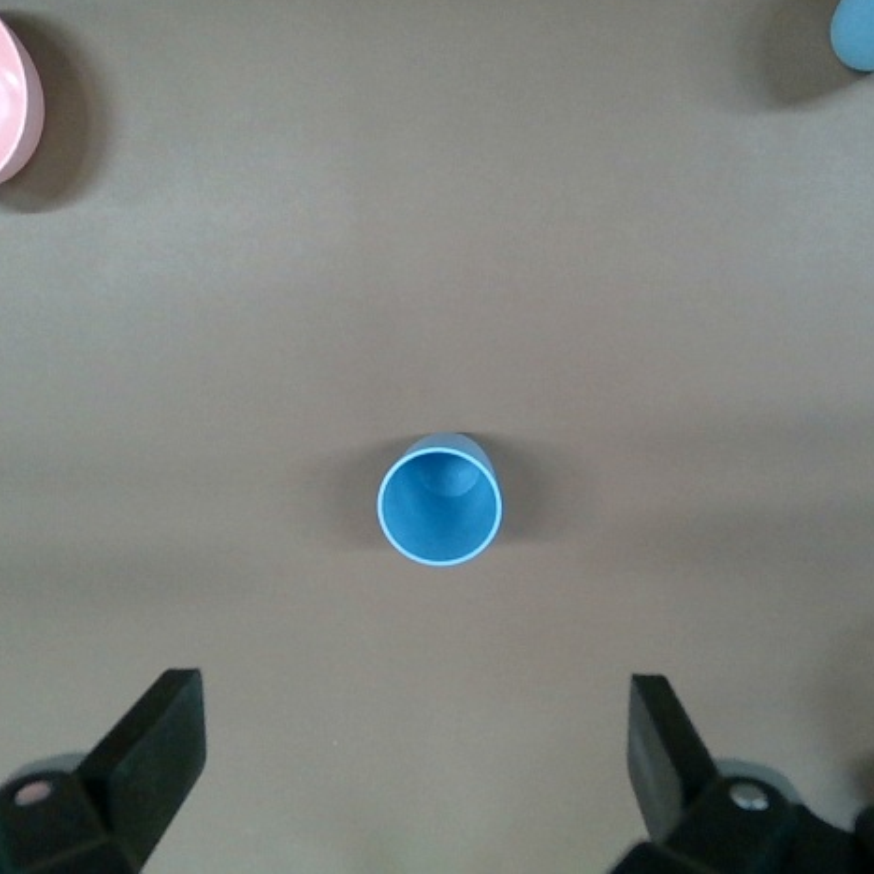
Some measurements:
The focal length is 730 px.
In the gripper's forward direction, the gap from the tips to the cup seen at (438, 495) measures 39.2cm.
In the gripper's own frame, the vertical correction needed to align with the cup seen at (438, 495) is 3.7cm down.
